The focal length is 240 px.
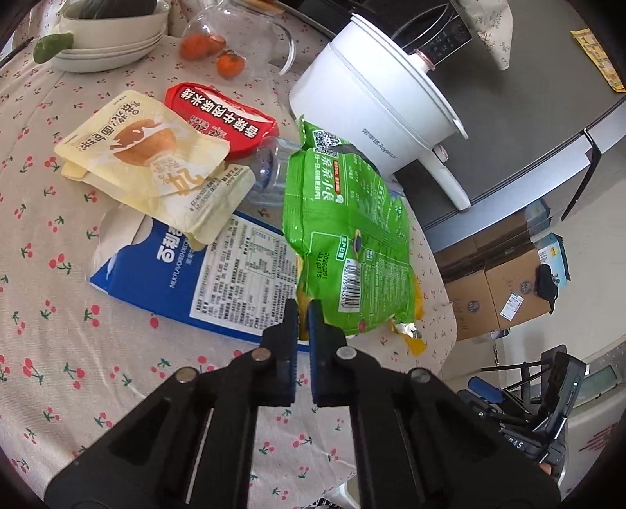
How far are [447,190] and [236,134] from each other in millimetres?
414

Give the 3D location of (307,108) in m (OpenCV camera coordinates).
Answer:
(0.006, -0.181, 0.279)

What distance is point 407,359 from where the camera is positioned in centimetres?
25.9

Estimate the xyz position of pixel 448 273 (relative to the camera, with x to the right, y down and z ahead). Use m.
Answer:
(0.756, 0.140, 1.083)

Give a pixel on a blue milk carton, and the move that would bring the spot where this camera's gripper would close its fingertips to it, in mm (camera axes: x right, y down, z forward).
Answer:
[195, 282], offset (-63, -14, 0)

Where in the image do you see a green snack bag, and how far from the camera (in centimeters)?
[344,219], 13.9 centimeters

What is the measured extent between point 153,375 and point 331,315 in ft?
0.38

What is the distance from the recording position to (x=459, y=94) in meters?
0.46

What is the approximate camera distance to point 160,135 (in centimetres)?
14.5

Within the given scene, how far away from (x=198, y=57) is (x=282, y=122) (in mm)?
164

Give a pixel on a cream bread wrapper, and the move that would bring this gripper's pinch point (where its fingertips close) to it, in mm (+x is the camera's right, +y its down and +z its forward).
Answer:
(148, 165), offset (-104, -90, 2)

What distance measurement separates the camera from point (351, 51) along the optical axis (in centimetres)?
20.9

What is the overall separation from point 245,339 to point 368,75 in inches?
11.08

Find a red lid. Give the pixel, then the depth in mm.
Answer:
(219, 117), 196 mm

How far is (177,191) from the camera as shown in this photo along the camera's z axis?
0.14 meters

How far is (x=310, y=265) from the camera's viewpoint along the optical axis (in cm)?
12.9

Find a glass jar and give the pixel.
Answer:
[234,35]

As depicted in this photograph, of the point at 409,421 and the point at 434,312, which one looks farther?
the point at 434,312

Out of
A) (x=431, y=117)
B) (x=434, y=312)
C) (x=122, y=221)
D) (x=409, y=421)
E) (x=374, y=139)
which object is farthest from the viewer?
(x=434, y=312)

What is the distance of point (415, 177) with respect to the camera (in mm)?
581

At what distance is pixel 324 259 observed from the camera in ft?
0.43

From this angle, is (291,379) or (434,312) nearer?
(291,379)
